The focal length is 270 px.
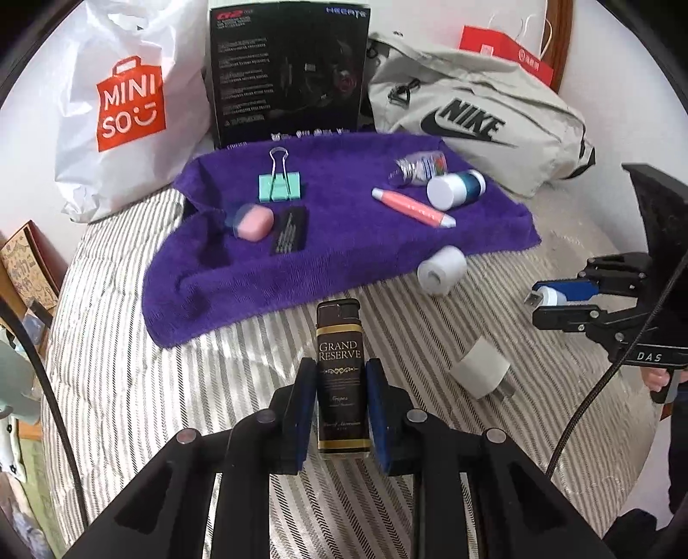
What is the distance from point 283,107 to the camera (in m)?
0.288

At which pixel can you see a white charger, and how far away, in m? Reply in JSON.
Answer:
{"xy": [482, 373], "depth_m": 0.134}

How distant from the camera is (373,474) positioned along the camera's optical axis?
0.399 feet

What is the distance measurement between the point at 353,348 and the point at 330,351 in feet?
0.036

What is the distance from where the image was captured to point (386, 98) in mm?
313

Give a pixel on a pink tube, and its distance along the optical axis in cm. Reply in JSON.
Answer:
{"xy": [410, 207], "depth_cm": 23.9}

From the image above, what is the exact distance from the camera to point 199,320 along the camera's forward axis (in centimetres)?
15.8

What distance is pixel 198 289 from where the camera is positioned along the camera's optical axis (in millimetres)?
145

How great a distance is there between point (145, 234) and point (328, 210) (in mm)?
201

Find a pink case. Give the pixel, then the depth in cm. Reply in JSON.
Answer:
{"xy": [253, 222], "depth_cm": 20.3}

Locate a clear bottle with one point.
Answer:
[418, 166]

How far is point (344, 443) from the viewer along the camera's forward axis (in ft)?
0.327

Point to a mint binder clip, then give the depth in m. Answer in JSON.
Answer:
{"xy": [279, 187], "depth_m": 0.243}

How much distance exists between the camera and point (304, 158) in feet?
0.954

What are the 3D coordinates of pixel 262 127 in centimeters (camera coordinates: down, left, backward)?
(-23.9, 10.8, -30.3)

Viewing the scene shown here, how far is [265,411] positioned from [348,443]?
0.042 meters

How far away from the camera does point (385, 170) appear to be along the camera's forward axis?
0.301m

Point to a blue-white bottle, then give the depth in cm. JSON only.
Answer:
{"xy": [455, 187], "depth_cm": 23.6}

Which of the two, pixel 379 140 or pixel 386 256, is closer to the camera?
pixel 386 256

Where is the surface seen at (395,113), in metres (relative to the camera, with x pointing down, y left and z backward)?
(-0.281, -0.085, -0.324)

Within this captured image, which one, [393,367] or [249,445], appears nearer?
[249,445]

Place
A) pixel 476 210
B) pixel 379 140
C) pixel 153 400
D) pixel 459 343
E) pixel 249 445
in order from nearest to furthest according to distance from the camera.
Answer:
1. pixel 249 445
2. pixel 153 400
3. pixel 459 343
4. pixel 476 210
5. pixel 379 140

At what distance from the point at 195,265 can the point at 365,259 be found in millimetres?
113
